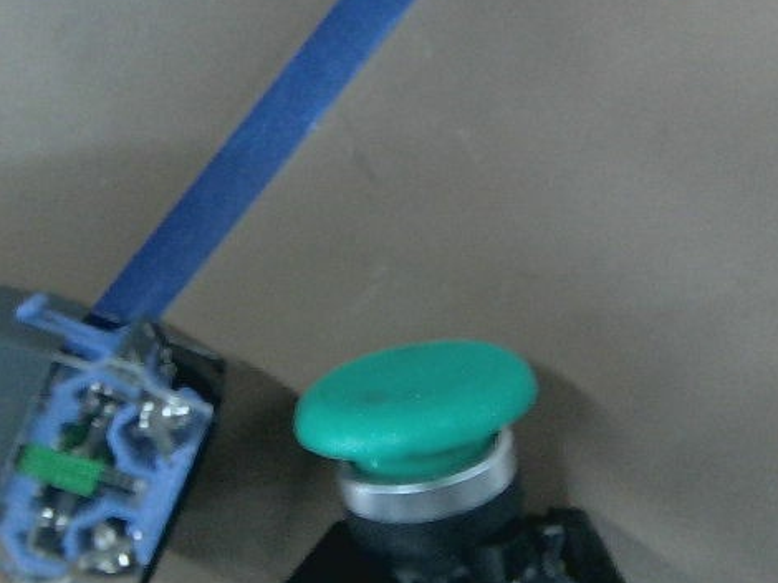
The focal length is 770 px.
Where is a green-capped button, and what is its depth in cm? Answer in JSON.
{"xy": [413, 411], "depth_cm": 11.8}
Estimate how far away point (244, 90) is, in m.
0.132
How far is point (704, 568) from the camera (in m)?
0.160
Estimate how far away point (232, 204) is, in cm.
13.5
